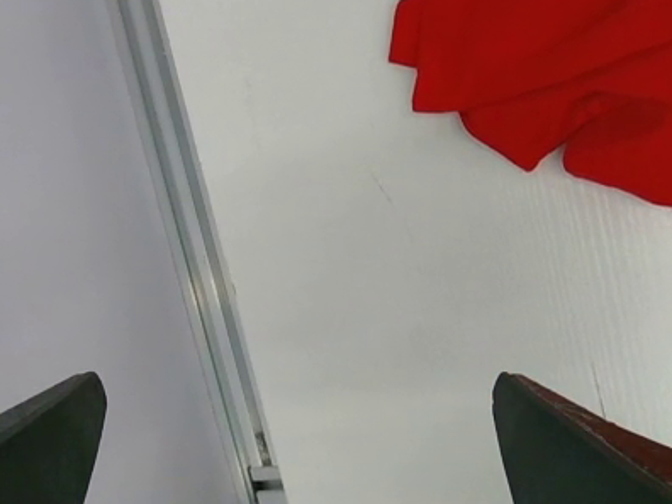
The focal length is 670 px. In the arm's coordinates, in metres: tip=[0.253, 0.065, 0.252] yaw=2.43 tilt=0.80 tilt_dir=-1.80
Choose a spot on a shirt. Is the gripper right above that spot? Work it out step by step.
Shirt: pixel (638, 46)
Where the gripper would land: (493, 263)
Error right in the picture: about 0.064 m
Error up in the picture: about 0.102 m
Picture right, in the arm's axes = (cos(yaw), sin(yaw)) = (cos(2.43), sin(2.43)) = (-0.757, 0.653)
Picture up, in the arm's axes = (-sin(yaw), cos(yaw)) = (-0.653, -0.757)
Move = error right * picture right + error up * picture up = 0.064 * (-0.757, 0.653) + 0.102 * (-0.653, -0.757) = (-0.115, -0.035) m
New position = tip + move = (0.253, 0.065) + (-0.115, -0.035) = (0.138, 0.030) m
Length of the move = sqrt((-0.115)^2 + (-0.035)^2) = 0.120 m
Lined up (within 0.02 m)? 0.120 >= 0.02, so no
